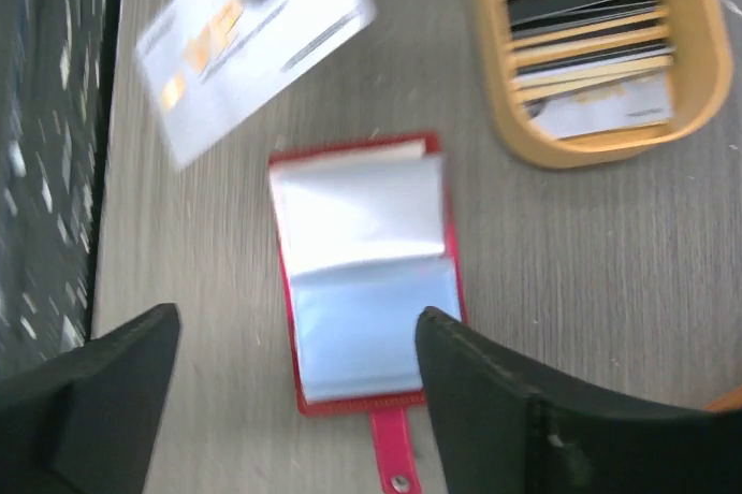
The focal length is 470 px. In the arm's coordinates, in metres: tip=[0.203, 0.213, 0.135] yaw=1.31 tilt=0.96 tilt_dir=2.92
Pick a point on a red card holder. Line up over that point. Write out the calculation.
Red card holder: pixel (386, 407)
Spot straight below the gripper: (305, 309)
Gap right in the image ≈ 0.046 m
Gap up in the image ≈ -0.055 m
Image right, in the arm's axes = (cos(yaw), sin(yaw)) = (cos(1.31), sin(1.31)) = (0.258, 0.966)
Image up, in the arm's axes = (-sin(yaw), cos(yaw)) = (-0.966, 0.258)
Move = gap right × image right + gap up × image up = 0.046 × (0.258, 0.966) + (-0.055) × (-0.966, 0.258) = (0.065, 0.030) m
Goal = tip + move = (0.203, 0.213) + (0.065, 0.030) = (0.268, 0.243) m
Distance to move = √(0.065² + 0.030²) = 0.072 m
Already lined up (within 0.02 m)? 0.072 ≥ 0.02, so no
